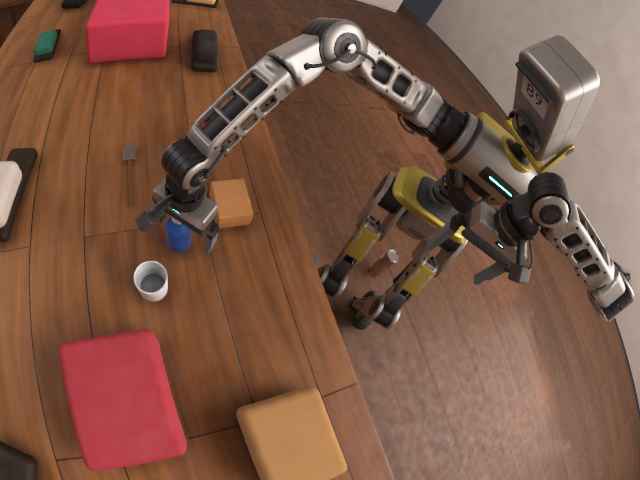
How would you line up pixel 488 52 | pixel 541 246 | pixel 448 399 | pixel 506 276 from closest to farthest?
pixel 448 399, pixel 506 276, pixel 541 246, pixel 488 52

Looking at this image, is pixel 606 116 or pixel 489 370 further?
pixel 606 116

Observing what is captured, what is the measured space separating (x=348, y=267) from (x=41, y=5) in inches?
74.20

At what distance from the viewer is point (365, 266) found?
5.977ft

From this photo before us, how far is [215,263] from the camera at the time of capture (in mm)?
667

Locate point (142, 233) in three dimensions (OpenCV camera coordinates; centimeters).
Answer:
(-38.5, -1.4, 63.1)

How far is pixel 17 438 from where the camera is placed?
1.090ft

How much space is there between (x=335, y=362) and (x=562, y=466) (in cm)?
268.0

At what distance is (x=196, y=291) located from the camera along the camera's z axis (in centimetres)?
62.4

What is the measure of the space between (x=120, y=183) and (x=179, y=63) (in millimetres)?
534

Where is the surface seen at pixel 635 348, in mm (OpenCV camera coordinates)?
(4186, 1440, 2658)

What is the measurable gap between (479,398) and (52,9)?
3124 mm

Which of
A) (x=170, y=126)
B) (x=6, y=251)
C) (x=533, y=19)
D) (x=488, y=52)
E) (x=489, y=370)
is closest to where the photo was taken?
(x=6, y=251)

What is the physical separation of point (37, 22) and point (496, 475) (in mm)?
3431

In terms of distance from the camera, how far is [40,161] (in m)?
0.59

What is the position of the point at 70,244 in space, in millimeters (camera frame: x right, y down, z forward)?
(-535, 10, 551)

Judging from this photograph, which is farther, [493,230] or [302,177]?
[302,177]

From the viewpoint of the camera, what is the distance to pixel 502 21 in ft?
12.07

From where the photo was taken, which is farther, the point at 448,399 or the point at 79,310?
the point at 448,399

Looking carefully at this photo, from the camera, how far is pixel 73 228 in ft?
1.86

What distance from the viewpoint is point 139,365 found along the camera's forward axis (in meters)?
0.43

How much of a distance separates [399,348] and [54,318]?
157.7 centimetres

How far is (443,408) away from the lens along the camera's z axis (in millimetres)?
1569
